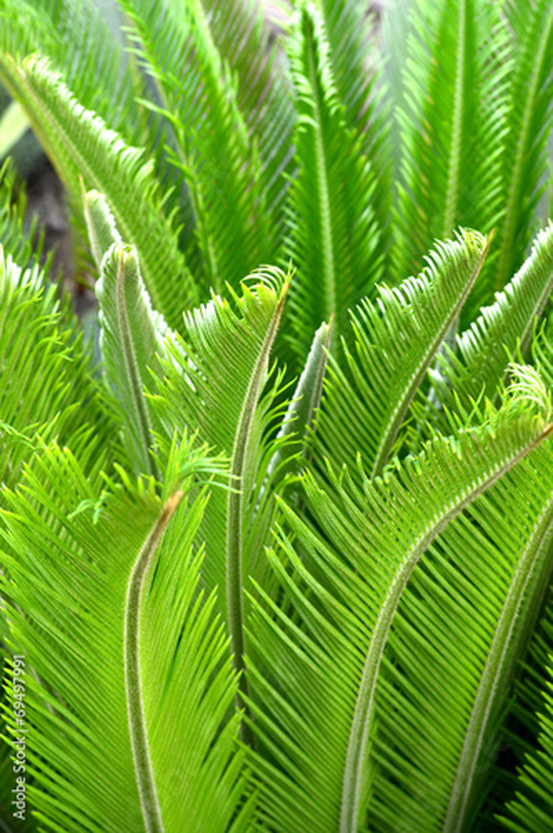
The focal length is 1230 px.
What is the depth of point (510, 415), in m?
0.62
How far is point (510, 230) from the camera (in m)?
1.01
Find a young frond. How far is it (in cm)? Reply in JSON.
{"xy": [393, 355], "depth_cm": 76.1}
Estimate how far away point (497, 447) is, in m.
0.62
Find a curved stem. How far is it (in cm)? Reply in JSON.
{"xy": [237, 517], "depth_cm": 72.3}
